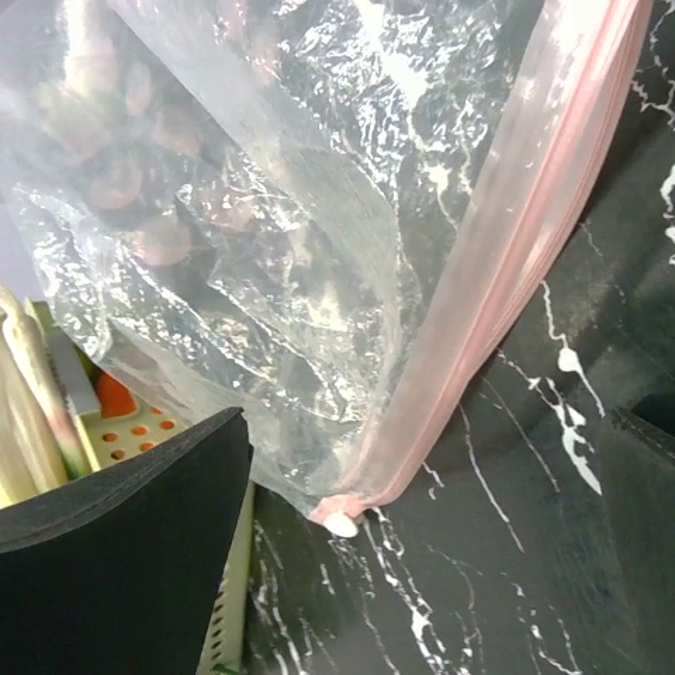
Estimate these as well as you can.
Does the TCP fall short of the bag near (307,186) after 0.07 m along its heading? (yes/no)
Yes
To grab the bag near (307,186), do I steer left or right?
Left
